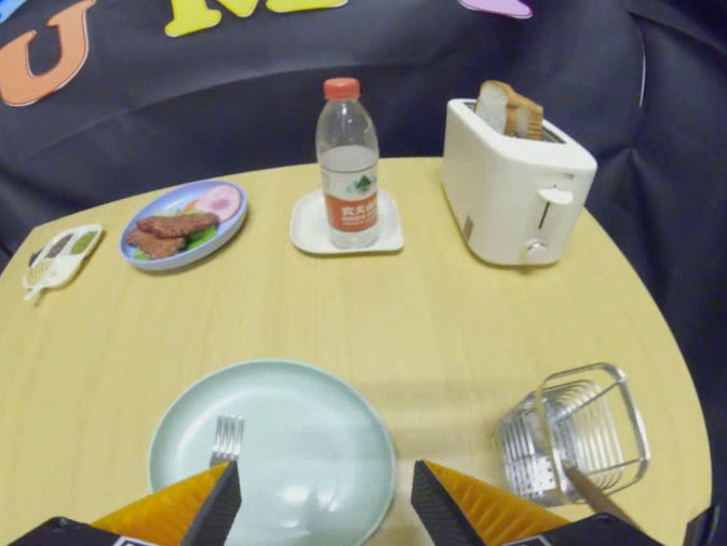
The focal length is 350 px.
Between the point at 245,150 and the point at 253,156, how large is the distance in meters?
0.022

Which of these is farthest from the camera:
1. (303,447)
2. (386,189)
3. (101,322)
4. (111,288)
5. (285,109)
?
(285,109)

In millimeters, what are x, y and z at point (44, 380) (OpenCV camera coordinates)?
(-405, 138, 280)

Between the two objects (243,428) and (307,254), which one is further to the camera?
(307,254)

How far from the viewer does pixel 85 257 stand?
459mm

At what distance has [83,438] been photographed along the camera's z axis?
0.230 m

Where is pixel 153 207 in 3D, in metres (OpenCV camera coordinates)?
(-0.344, -0.140, 0.500)

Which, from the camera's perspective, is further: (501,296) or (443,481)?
(501,296)

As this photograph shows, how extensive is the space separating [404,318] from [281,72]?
0.571 meters

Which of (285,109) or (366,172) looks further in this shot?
(285,109)

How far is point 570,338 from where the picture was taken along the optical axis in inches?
12.66

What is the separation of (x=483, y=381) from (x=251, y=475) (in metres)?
0.223

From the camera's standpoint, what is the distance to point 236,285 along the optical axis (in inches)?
15.45

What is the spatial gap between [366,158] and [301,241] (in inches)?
6.29

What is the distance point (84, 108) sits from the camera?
481mm

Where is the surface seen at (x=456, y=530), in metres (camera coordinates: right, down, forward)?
(0.032, 0.089, 0.076)

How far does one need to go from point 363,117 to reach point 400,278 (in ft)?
0.670

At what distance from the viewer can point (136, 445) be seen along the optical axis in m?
0.233

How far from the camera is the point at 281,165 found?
703mm

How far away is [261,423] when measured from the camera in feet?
0.844

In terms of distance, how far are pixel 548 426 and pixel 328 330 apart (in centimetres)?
23.0

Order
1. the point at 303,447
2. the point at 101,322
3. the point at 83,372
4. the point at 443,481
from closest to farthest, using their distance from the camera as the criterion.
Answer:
the point at 443,481 → the point at 303,447 → the point at 83,372 → the point at 101,322

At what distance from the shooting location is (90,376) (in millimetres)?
290
